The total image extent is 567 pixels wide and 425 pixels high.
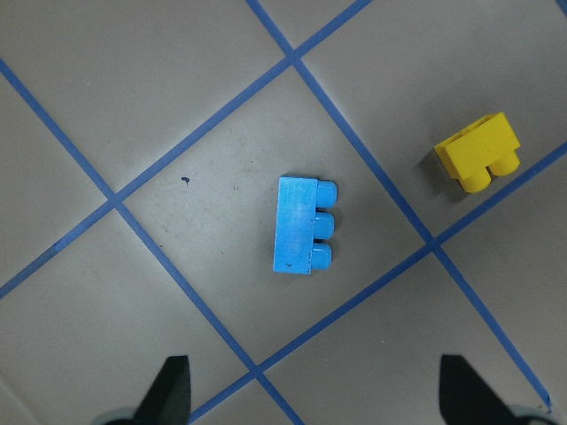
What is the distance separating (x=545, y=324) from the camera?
0.442 m

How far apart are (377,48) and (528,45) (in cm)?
14.8

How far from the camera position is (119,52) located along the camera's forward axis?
0.410m

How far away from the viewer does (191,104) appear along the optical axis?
1.363ft

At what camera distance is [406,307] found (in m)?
0.442

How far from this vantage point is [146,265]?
440mm

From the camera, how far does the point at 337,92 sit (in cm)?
41.1

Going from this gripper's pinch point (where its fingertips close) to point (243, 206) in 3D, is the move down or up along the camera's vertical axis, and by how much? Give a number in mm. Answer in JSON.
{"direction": "up", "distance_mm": 65}

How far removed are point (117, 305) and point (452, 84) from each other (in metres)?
0.418

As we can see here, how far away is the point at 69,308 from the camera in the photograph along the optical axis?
449mm

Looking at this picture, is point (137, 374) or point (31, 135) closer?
point (31, 135)

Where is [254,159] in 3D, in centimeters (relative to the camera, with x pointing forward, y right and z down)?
(42.2, -3.2, -5.6)

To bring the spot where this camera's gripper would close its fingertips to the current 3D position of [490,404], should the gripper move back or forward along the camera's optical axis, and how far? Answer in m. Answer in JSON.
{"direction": "back", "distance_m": 0.048}

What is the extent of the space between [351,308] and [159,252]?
0.701 feet

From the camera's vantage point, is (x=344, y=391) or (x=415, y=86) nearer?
(x=415, y=86)

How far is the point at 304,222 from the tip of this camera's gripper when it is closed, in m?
0.245

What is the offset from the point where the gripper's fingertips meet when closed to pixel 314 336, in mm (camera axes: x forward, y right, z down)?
(288, 18, 76)

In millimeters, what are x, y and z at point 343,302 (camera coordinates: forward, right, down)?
(443, 62, 95)

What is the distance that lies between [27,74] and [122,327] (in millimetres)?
280

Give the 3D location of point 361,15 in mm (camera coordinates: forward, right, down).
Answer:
(401, 74, -194)

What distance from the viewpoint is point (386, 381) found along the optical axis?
1.491ft

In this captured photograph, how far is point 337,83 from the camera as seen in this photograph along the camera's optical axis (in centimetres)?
41.0

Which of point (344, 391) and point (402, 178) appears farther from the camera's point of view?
point (344, 391)

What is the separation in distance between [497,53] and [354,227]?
0.725ft

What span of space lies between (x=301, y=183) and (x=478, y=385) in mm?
288
